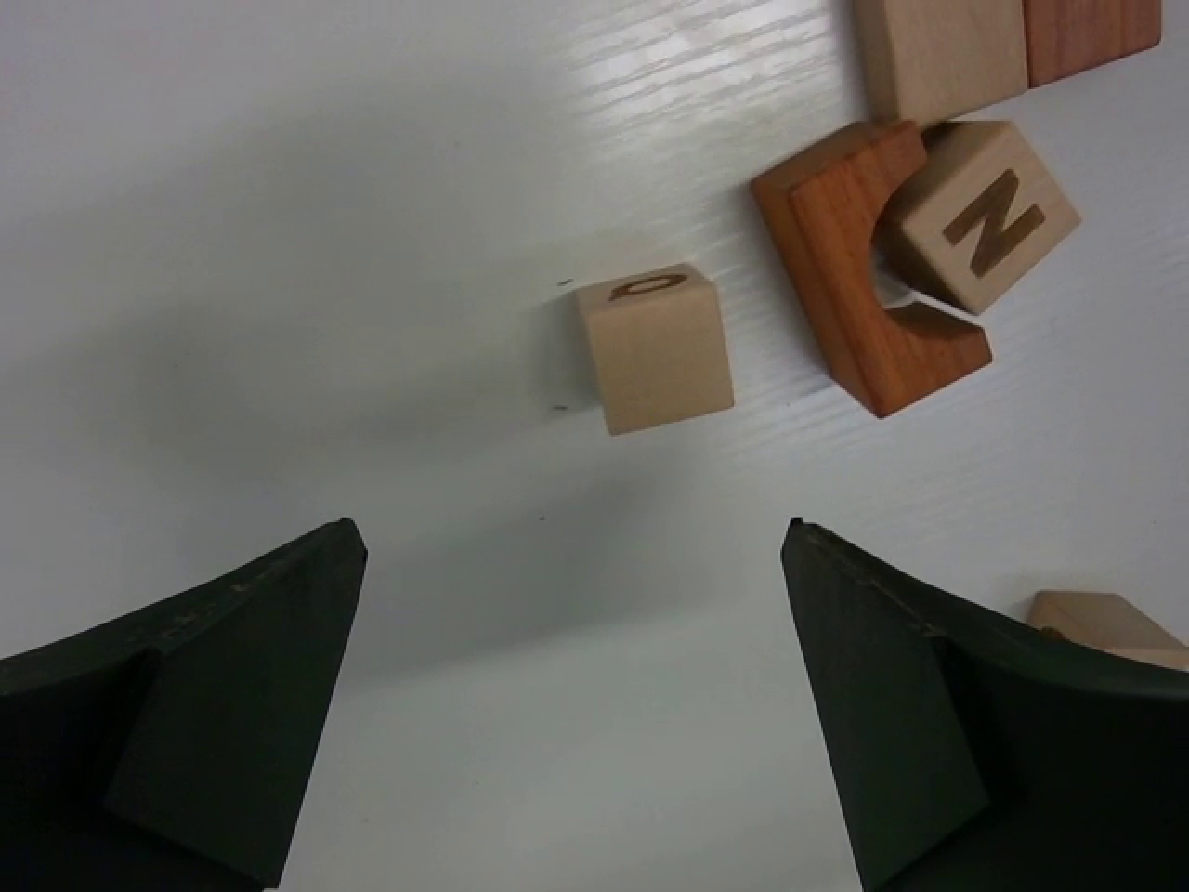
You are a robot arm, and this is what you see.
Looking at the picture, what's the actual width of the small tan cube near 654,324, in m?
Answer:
Around 0.029 m
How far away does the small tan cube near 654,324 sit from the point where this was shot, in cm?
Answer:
Around 15.9 cm
